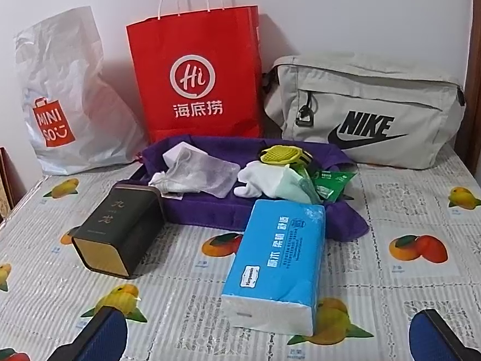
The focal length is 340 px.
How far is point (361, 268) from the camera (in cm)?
40.3
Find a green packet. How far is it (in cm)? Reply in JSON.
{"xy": [330, 185], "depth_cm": 47.1}
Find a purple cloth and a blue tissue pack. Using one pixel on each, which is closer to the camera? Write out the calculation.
Purple cloth: at (205, 210), depth: about 46.4 cm
Blue tissue pack: at (269, 292), depth: about 31.2 cm
Depths: 31.2 < 46.4
Closer to the camera: blue tissue pack
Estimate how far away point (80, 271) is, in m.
0.417
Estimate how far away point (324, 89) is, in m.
0.551
